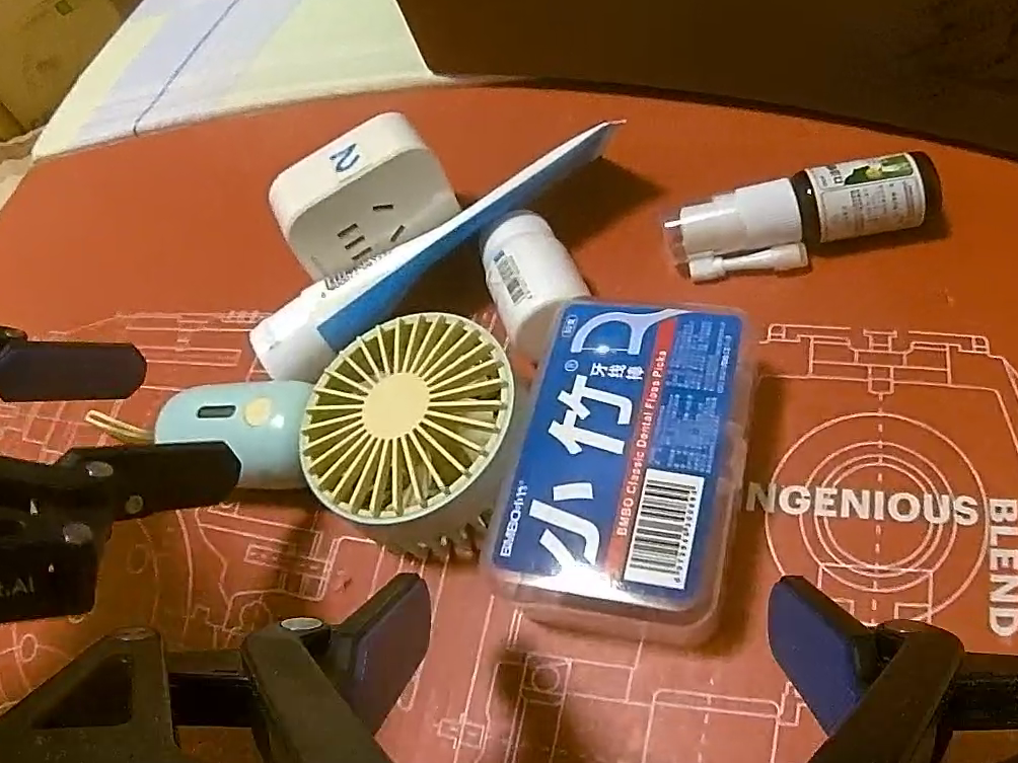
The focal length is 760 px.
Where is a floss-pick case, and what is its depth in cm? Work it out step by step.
Location: (632, 458)
Edge pixels: (523, 442), (741, 486)
Span in the image = √((741 - 523)² + (486 - 442)²) = 222 px
True span ≈ 5.3 cm
Depth = focal length × true span / span in the image = 760 × 5.3 / 222 = 18.1 cm
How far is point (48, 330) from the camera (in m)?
0.303
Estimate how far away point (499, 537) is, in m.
0.173
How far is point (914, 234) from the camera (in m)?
0.229
